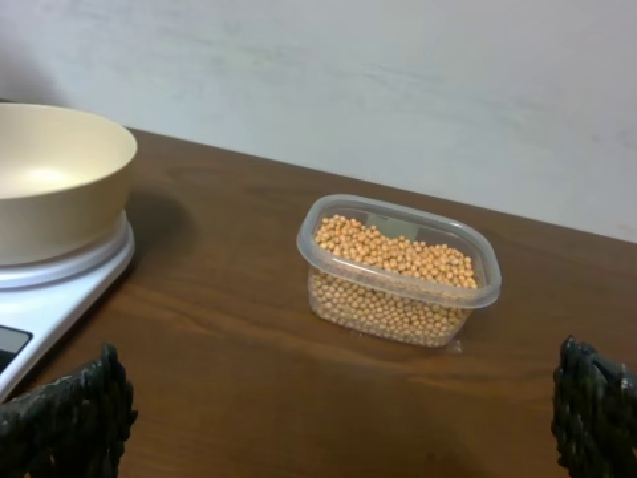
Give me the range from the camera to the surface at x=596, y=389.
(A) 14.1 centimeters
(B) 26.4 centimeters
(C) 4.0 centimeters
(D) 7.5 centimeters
D
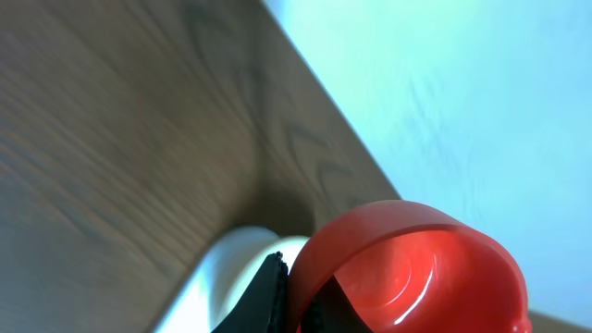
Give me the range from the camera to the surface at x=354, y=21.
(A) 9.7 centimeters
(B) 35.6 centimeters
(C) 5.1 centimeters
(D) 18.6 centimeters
B
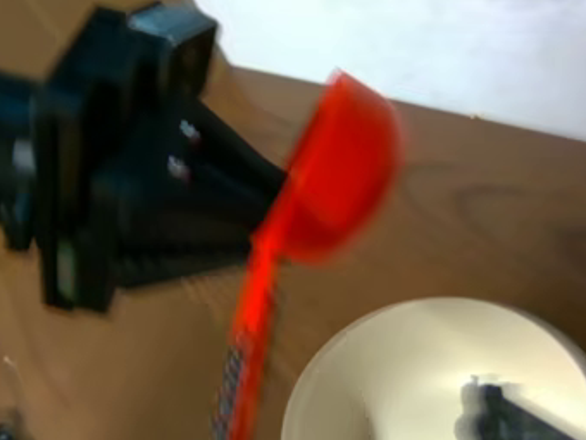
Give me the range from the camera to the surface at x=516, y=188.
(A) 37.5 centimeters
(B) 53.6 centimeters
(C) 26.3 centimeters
B
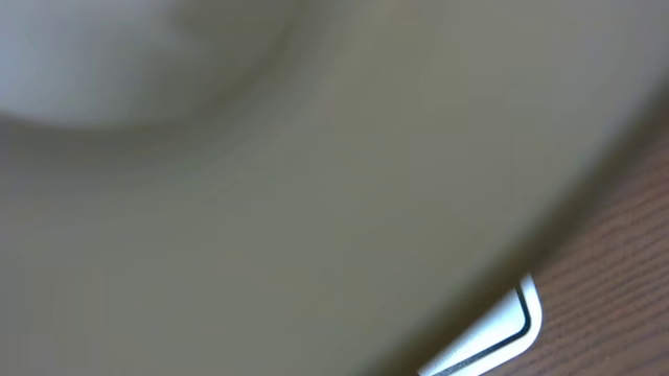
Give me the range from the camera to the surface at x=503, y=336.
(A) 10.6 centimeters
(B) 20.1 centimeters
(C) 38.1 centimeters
A
